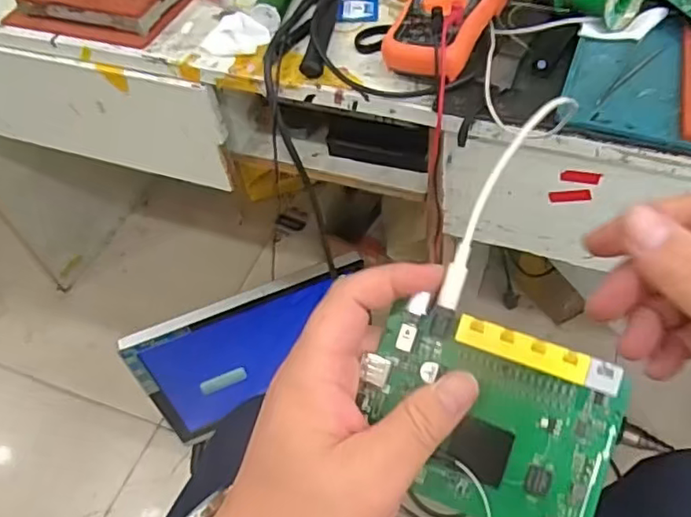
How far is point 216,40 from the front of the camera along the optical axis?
659 mm

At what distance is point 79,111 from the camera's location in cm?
77.6

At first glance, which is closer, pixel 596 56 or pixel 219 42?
pixel 596 56

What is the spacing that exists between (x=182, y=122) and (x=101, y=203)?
0.854 meters

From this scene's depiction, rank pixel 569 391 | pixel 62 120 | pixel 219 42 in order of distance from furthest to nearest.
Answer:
pixel 62 120 > pixel 219 42 > pixel 569 391

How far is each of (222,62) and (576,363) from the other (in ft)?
1.702

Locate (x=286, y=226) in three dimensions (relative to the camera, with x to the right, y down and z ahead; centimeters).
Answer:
(-14.9, -8.1, 154.2)

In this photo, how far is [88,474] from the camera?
1.361 metres

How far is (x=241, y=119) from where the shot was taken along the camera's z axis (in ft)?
2.550

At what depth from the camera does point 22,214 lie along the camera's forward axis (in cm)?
129.0

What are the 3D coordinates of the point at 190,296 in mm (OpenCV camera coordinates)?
(-383, 94, 1513)

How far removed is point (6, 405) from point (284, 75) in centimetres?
115.5

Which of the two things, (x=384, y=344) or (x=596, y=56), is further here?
(x=596, y=56)

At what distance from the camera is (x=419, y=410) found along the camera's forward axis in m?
0.259

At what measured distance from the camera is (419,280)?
27.7 centimetres

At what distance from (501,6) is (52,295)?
4.044 feet

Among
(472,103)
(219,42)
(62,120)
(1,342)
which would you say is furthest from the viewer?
(1,342)

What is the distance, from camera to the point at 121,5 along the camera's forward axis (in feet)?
2.227

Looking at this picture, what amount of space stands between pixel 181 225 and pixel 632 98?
47.17 inches

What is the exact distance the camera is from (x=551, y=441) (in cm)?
26.5

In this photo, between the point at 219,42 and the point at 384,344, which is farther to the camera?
the point at 219,42

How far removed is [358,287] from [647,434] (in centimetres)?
102.8

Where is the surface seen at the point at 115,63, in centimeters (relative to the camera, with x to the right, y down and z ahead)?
(-26.0, -22.1, 68.5)
